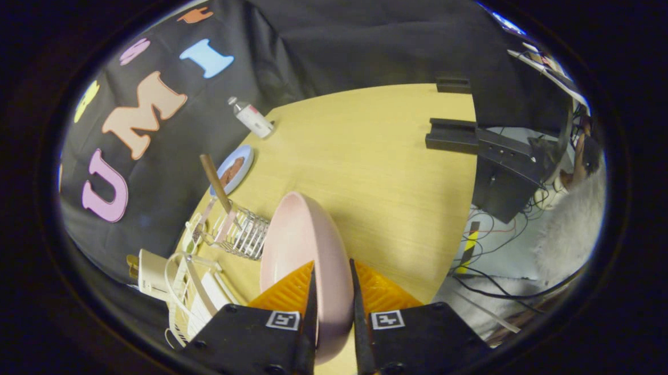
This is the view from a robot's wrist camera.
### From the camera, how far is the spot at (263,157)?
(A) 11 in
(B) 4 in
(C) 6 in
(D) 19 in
(D)

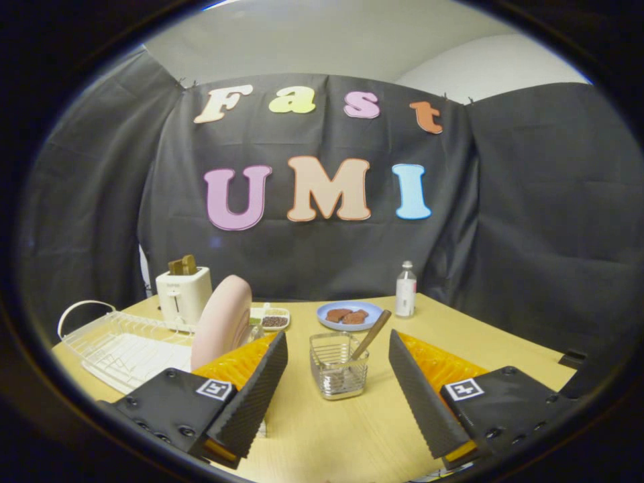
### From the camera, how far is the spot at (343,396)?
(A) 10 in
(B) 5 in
(A)

